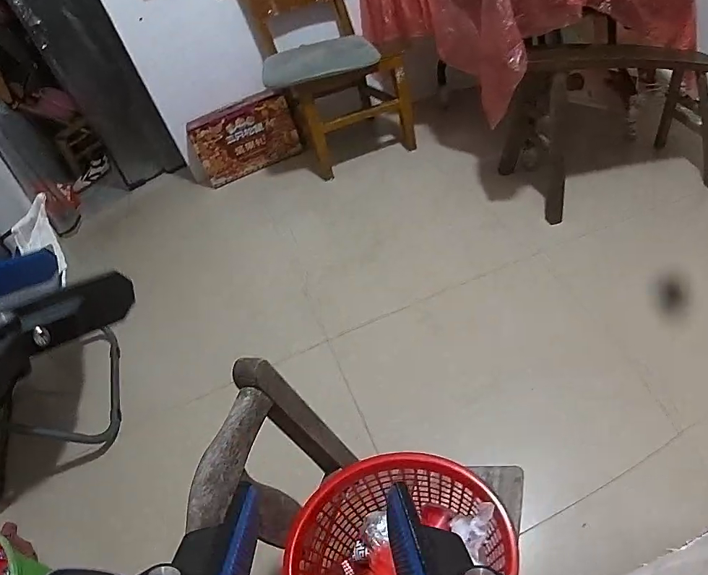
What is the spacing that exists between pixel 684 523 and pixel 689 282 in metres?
0.676

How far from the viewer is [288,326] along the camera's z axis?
3.727 feet

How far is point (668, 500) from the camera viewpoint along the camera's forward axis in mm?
644

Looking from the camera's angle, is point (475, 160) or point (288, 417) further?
point (475, 160)

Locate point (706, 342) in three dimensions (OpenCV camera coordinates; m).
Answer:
(0.891, 0.079, 0.861)

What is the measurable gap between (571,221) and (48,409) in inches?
67.36

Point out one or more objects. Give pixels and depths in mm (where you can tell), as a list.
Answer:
- red foam net (384, 571)
- folding chair (115, 387): 1089 mm
- red mesh basket (467, 473)
- old wooden chair (222, 448): 358 mm

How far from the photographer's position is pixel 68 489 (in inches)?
35.57

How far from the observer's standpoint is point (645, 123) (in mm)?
1581

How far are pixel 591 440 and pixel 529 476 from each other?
0.516ft

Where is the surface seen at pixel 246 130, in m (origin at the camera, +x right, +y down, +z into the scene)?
(-0.409, -0.642, 1.672)

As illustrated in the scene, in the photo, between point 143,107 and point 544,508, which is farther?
point 143,107

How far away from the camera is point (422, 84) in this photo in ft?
6.160

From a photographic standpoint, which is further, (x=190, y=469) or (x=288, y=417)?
(x=190, y=469)

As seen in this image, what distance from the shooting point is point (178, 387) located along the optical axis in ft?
3.501

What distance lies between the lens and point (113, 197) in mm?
2092

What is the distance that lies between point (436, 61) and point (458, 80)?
175 mm

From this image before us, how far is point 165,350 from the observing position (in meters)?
1.178
